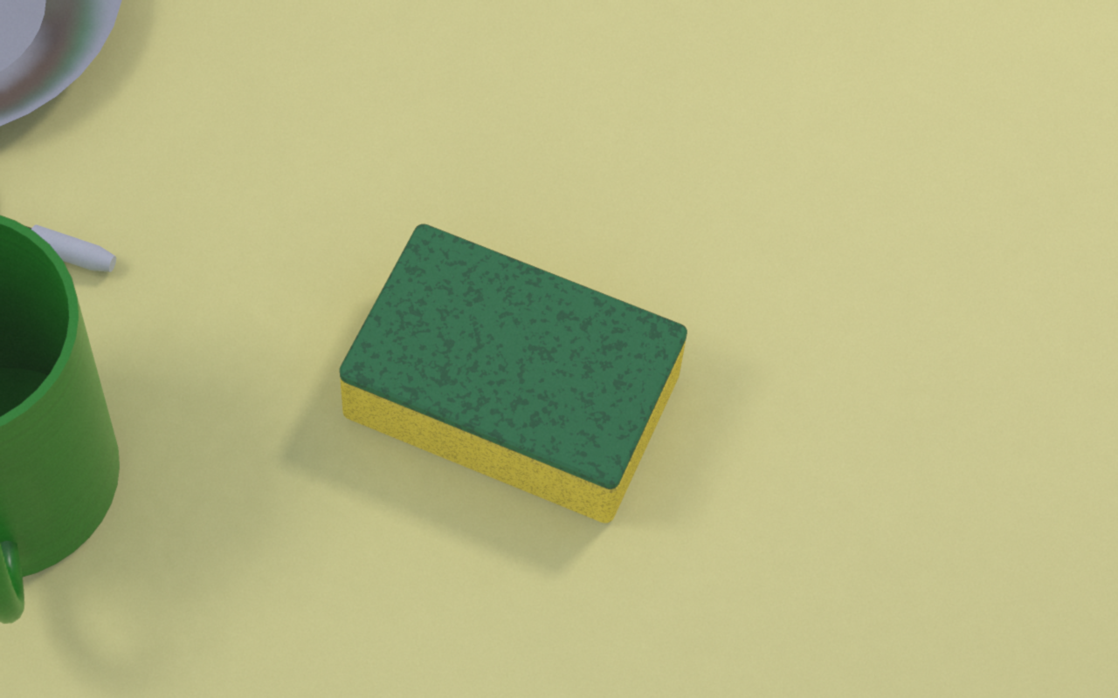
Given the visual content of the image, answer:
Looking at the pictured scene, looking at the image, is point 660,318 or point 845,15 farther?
point 845,15

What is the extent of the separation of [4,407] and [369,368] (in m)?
0.134

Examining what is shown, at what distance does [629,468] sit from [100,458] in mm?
182

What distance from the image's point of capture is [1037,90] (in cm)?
94.7

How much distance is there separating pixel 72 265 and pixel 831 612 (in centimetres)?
30.8

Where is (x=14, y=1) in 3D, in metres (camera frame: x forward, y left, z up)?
(0.939, 0.214, 0.137)

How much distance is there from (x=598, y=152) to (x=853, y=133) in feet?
0.330

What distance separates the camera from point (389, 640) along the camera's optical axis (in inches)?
32.47

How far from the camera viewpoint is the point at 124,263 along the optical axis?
89.2 centimetres

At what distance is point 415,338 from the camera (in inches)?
33.14

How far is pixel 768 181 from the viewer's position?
0.921 meters

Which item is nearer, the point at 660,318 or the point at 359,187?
the point at 660,318

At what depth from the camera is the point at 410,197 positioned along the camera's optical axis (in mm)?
911

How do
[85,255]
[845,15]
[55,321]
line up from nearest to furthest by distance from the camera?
1. [55,321]
2. [85,255]
3. [845,15]

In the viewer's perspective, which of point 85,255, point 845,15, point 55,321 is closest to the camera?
point 55,321

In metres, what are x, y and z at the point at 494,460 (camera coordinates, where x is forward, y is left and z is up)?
(0.840, 0.023, -0.039)

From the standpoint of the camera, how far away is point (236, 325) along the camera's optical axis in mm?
881

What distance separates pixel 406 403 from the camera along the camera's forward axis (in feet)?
2.727

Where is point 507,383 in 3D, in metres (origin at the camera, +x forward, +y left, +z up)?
(0.835, 0.018, -0.012)

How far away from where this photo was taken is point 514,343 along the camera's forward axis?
0.843 m

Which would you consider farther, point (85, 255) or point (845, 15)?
point (845, 15)

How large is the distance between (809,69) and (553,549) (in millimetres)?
233

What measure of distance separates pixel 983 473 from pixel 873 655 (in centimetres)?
8.4
